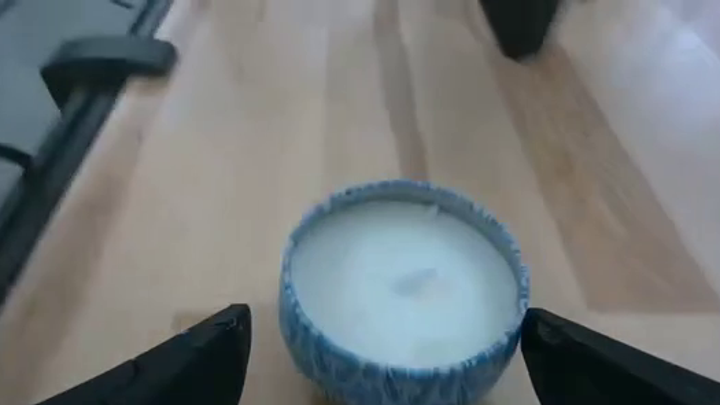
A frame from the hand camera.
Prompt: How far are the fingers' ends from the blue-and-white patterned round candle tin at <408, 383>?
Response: Around 22 mm.

